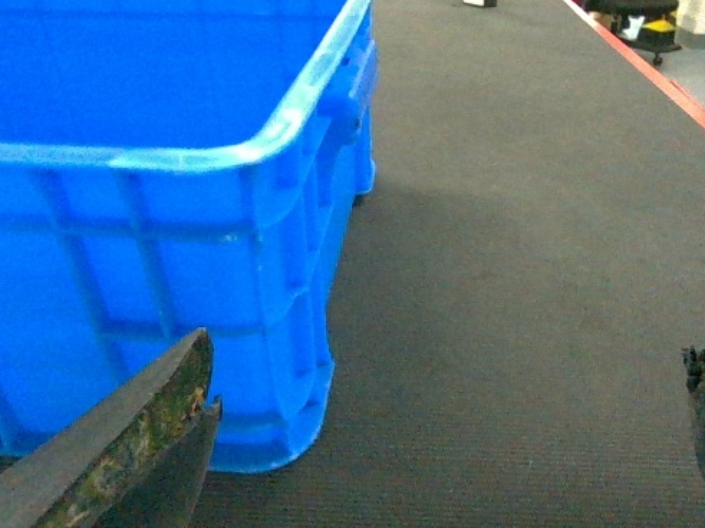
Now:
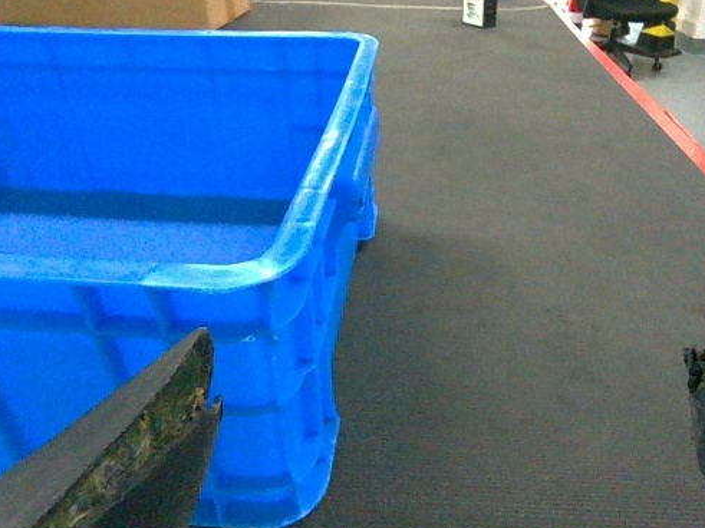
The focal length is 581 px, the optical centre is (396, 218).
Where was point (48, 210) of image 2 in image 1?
hidden
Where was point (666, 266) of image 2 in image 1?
[678, 222]
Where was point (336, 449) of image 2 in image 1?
[330, 394]
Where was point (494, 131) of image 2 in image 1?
[496, 99]
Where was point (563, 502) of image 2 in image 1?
[575, 448]
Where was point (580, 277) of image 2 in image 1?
[588, 232]
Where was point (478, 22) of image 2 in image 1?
[479, 1]
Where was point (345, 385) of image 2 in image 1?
[340, 332]
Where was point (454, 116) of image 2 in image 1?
[455, 86]
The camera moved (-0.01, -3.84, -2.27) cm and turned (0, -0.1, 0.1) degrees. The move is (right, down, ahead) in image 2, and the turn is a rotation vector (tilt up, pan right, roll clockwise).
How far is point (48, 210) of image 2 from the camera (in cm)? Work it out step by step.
Match in image 1: hidden, so can't triangulate
Depth by eye ≈ 53.4 cm
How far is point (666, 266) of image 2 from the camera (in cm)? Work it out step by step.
Match in image 1: (678, 222)
Lens distortion: small
Without the rotation = (678, 222) rotated by (0, 0.1, -0.1) degrees = (679, 222)
Parallax in y = 222 − 266 = -44 px
Pixels from centre = 222 − 218 = 4 px
Depth = (focal length × move down − pixels from centre × move ahead) ÷ parallax = (581 × (-3.84) − 4 × (-2.27)) ÷ (-44) = (-2231.04 − (-9.08)) ÷ (-44) = -2221.96 ÷ (-44) = 50.5 cm
